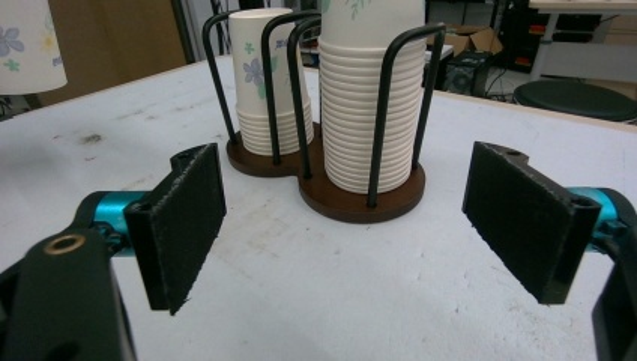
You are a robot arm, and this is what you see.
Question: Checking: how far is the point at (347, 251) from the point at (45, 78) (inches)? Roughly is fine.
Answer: 11 in.

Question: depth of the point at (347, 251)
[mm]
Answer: 218 mm.

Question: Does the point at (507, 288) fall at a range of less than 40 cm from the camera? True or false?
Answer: True.

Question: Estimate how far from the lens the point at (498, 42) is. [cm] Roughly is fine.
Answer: 215 cm.

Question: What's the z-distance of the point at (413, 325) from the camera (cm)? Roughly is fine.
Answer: 17 cm.

